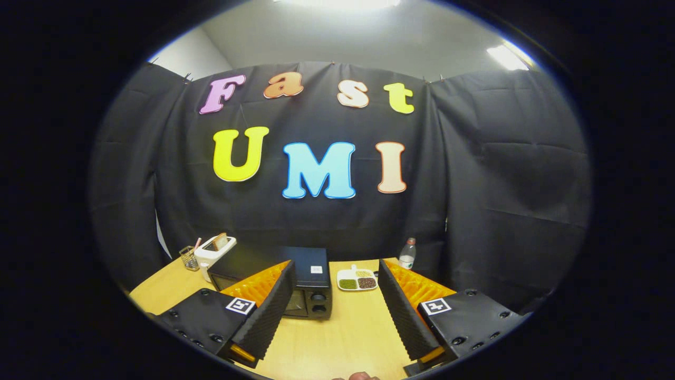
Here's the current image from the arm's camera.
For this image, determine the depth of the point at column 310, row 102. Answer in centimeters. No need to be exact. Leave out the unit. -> 85
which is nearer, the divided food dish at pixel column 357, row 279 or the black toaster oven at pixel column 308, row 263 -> black toaster oven
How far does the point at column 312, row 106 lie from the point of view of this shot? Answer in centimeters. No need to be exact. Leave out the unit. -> 86
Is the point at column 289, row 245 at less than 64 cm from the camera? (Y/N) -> N
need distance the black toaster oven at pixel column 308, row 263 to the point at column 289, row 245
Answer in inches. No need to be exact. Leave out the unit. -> 18
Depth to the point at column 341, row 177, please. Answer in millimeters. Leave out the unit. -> 904
